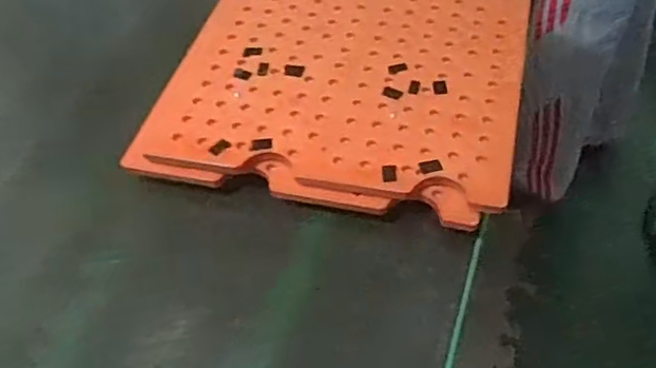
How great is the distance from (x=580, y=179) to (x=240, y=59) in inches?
34.91

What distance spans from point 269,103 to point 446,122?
130mm

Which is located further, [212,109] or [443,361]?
[212,109]

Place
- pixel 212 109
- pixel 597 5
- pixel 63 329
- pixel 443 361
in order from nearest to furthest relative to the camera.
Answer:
pixel 443 361 → pixel 63 329 → pixel 212 109 → pixel 597 5

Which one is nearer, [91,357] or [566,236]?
[91,357]

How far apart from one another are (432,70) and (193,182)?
0.640ft

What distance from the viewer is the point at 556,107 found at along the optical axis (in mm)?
1091

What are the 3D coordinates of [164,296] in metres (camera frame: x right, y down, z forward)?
(-0.103, 0.072, 0.428)

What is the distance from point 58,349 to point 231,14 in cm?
29.4

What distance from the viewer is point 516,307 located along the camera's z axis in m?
1.185

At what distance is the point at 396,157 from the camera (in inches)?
17.54

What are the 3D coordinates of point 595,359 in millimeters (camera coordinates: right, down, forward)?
(470, 307, 1127)

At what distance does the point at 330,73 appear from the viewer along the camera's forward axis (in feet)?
1.652

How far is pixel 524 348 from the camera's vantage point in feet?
3.756

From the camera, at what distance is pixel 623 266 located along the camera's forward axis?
1186 millimetres

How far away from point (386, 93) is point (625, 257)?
0.893 meters

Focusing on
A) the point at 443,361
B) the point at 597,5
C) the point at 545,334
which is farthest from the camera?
the point at 545,334

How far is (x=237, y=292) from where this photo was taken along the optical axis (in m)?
0.420

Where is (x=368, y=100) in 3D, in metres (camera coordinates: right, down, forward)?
(0.031, -0.061, 0.482)

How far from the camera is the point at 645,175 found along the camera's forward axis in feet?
3.830

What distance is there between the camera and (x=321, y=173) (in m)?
0.447

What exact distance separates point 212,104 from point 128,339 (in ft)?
0.577

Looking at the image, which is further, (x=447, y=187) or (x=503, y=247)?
(x=503, y=247)
